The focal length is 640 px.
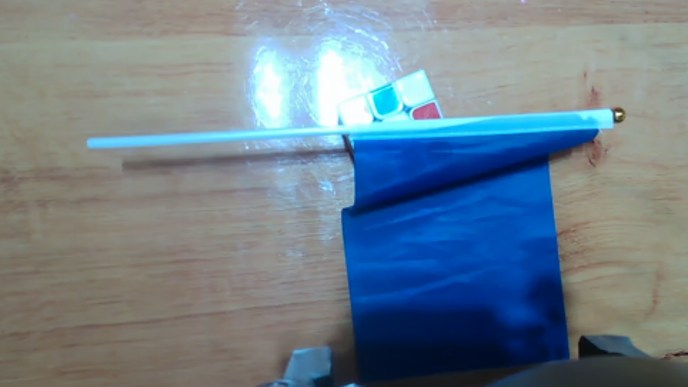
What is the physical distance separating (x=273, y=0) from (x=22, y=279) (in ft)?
0.810

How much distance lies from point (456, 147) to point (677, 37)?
7.11 inches

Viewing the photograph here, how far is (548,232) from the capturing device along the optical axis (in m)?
0.426

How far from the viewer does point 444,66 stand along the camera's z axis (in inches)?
16.78

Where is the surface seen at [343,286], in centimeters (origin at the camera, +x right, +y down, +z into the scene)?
(0.0, 6.2, 42.8)

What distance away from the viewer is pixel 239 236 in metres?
0.427

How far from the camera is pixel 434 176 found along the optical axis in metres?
0.383

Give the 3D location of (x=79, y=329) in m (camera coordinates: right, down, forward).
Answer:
(-0.175, 0.090, 0.427)

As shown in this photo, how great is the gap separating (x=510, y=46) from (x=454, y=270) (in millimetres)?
151

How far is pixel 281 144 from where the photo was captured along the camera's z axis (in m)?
0.427

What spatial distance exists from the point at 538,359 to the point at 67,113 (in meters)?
0.350

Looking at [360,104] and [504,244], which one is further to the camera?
[504,244]

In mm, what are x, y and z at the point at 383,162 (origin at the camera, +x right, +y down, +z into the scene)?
(23, -18, 371)

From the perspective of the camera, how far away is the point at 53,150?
425mm

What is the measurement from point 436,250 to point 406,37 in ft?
0.463

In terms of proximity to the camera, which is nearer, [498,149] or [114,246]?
[498,149]

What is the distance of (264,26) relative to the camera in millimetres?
425

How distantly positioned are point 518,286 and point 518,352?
4.4 cm

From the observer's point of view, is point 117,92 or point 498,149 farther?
point 117,92

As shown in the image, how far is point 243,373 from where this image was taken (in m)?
0.428

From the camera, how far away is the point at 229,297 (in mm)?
427
